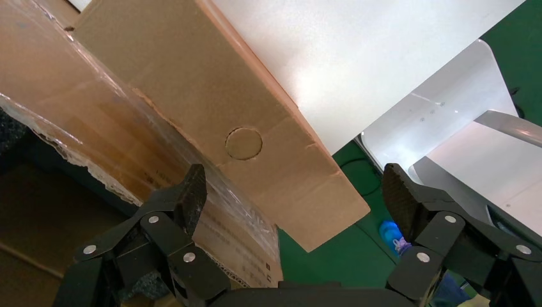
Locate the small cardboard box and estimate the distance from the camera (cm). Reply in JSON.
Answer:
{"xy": [192, 84], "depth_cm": 13.0}

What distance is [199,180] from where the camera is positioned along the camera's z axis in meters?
0.146

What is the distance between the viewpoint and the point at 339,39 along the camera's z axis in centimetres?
36.0

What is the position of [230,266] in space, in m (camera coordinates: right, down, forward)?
(-0.036, 0.095, 0.242)

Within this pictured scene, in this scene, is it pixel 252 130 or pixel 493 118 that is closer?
pixel 252 130

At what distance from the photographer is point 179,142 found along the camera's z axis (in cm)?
31.4

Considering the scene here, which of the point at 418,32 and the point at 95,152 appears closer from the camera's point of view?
the point at 95,152

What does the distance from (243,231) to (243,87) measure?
19.8 cm

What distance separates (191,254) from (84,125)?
0.548 feet

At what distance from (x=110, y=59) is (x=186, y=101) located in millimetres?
36

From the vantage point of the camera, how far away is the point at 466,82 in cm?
78.8

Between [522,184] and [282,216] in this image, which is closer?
[282,216]

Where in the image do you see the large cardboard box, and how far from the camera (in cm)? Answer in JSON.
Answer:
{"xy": [96, 146], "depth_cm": 19.7}

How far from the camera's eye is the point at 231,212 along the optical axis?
299 mm

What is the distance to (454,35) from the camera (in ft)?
1.240

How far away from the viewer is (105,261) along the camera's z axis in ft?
0.297

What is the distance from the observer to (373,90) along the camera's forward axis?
0.396 meters

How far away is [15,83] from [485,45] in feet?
3.218

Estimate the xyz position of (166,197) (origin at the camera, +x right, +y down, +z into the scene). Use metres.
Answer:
(-0.046, 0.018, 0.123)
